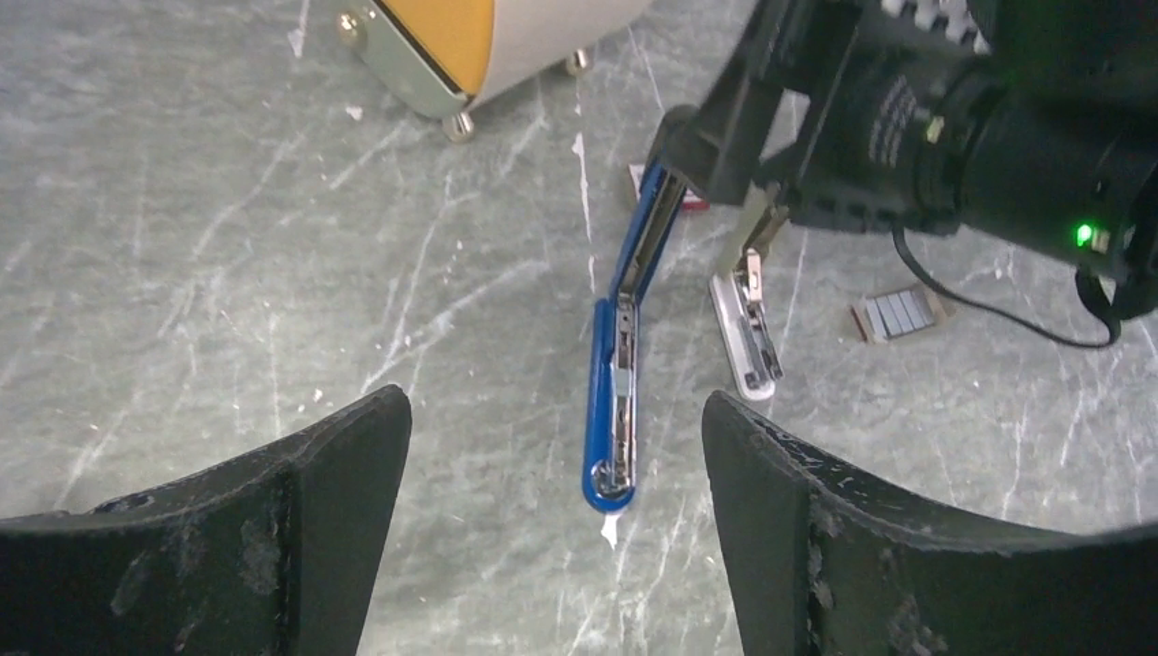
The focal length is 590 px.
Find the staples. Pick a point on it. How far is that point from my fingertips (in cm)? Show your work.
Where the fingertips would meet: pixel (553, 401), depth ≈ 14.9 cm
Staples: pixel (897, 313), depth ≈ 50.8 cm
Ahead = object depth - fingertip depth = 50.8 - 14.9 = 35.9 cm
Right of the fingertips ≈ 28.3 cm
Down from the fingertips ≈ -3.3 cm
Distance = √(ahead² + right² + down²) = √(35.9² + 28.3² + (-3.3)²) = 45.8 cm
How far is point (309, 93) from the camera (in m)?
0.451
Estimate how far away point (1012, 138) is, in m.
0.179
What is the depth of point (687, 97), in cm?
53.6
